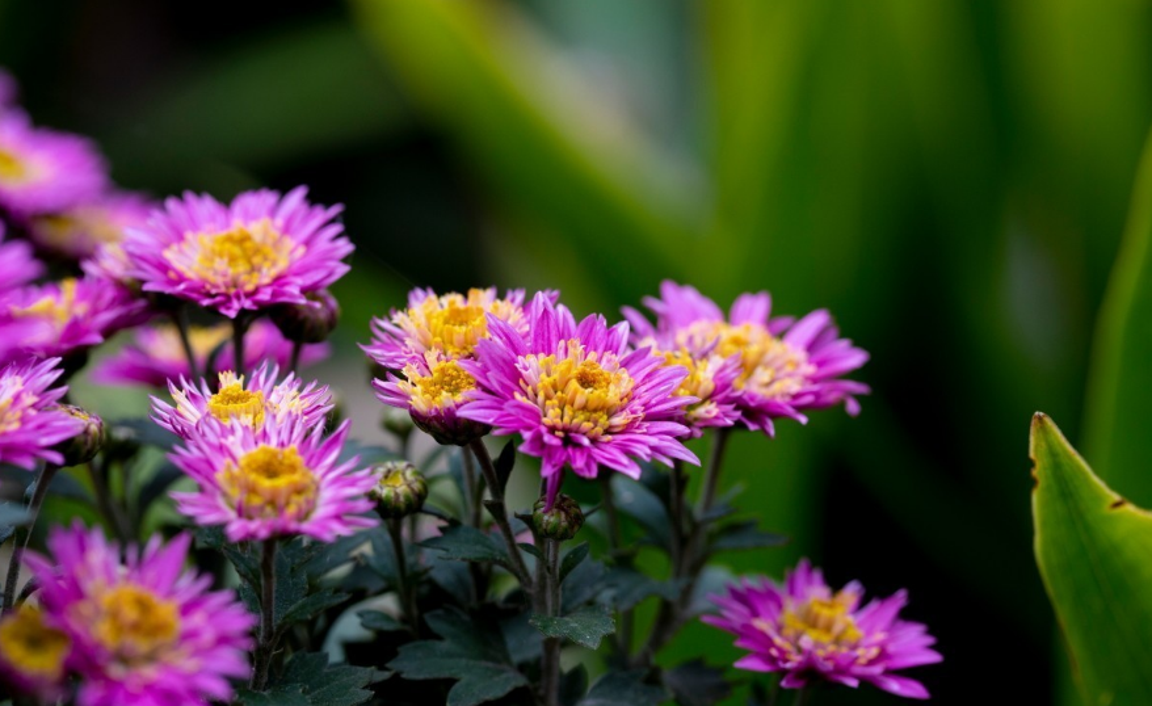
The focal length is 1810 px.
Question: Which one is closer to the lens, the thin stalk at pixel (265, 616) or the purple chrysanthemum flower at pixel (761, 352), in this image?
Answer: thin stalk

Question: Please tell me the depth of the magenta daisy-like bloom at pixel (576, 395) as seen from the camera. Measure in centimeters. Just the number.
Answer: 30.6

Question: What's the distance from my viewpoint to the pink flower partially open at pixel (823, 633), in centimeters? Just the number.
Answer: 34.2

Question: Quick one: depth of the yellow disc floret at pixel (234, 256), in centimeters? Just the number.
Answer: 35.0

Question: Tell me the distance from the viewpoint to the green leaf at pixel (469, 546). Measure in centimeters. Just the number.
Answer: 31.7

